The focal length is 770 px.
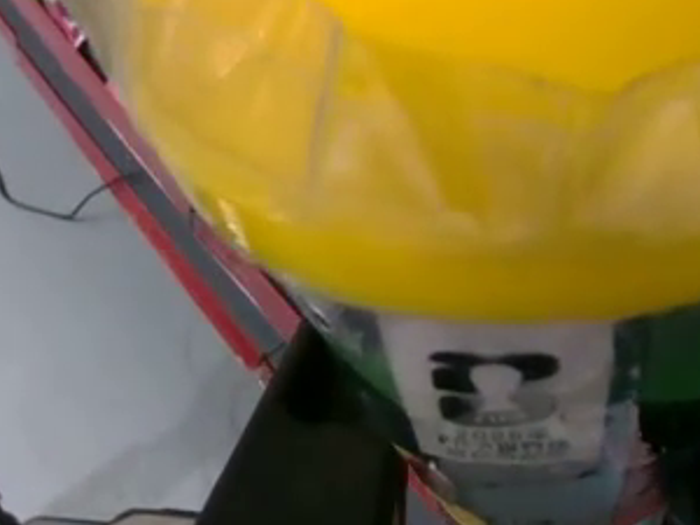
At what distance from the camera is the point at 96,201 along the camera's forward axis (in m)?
1.46

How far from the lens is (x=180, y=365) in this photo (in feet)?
4.24

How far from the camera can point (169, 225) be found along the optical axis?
4.284ft

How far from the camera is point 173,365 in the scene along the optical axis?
1.29m

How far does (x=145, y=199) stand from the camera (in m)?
1.34

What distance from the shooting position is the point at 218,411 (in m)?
1.24

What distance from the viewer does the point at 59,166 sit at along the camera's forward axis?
1.51m

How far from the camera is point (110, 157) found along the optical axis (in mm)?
1398

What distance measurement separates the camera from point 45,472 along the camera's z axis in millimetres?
1283
